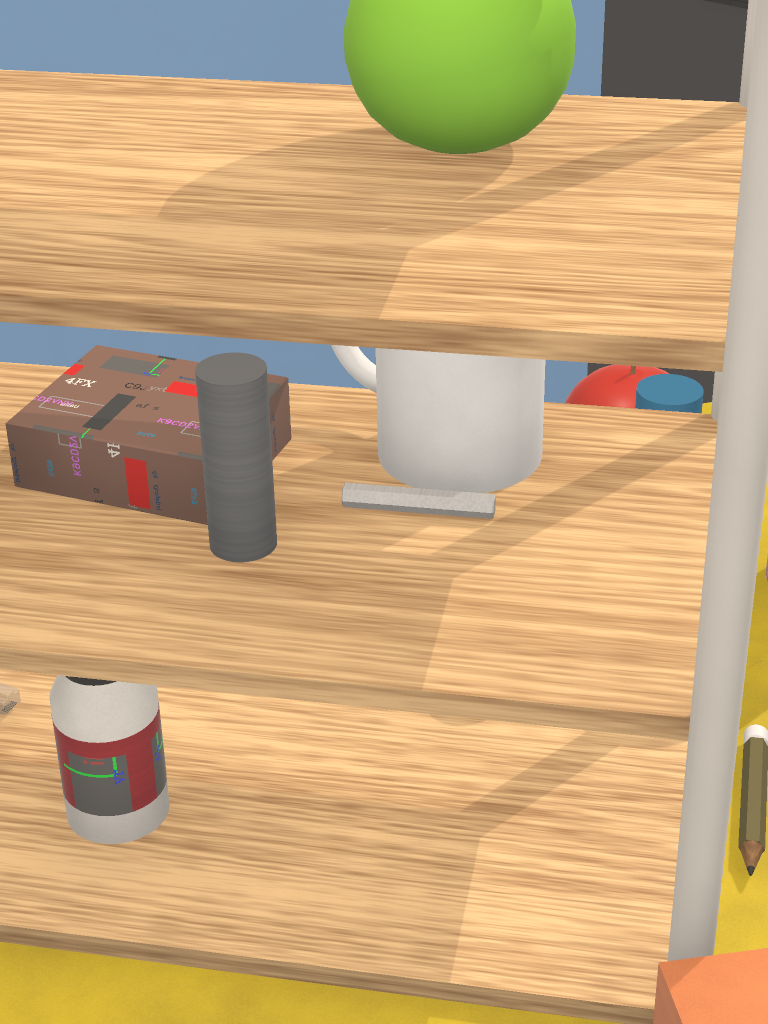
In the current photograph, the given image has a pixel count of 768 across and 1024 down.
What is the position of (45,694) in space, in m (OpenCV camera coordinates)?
(-0.153, 0.083, 0.803)

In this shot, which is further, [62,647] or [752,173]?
[62,647]

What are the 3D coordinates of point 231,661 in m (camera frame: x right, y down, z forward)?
(-0.051, 0.050, 0.598)

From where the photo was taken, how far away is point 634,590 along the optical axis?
630mm

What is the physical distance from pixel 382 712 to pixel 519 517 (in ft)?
0.504

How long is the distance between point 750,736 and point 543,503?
0.165 m

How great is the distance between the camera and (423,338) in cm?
51.4

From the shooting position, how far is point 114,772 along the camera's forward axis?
2.293 ft

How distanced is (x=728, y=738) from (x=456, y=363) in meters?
0.179

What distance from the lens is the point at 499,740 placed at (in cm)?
77.0

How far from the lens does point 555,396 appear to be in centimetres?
144.3

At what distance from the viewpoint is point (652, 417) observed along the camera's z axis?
73.7 cm

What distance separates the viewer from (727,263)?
54.3cm

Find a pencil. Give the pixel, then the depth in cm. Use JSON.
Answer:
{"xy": [753, 796], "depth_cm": 73.5}

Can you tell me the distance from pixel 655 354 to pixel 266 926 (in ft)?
0.965

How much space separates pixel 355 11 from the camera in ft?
1.964

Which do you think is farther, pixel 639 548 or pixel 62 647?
pixel 639 548

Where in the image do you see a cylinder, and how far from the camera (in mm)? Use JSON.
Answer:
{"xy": [237, 456], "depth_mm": 626}

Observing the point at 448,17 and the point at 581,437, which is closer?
the point at 448,17
